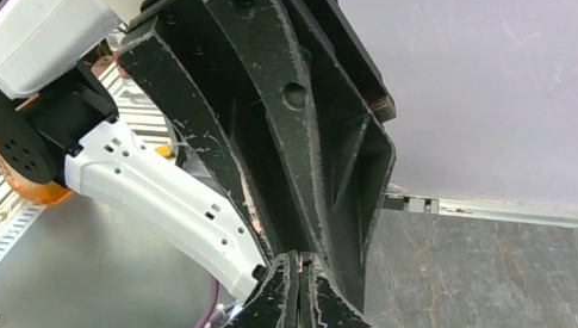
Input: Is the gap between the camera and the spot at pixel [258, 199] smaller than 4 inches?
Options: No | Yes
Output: No
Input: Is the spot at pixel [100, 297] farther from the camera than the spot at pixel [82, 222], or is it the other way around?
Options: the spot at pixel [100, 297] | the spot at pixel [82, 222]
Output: the spot at pixel [82, 222]
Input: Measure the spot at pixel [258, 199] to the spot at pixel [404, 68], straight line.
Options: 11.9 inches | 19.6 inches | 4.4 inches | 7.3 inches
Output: 19.6 inches
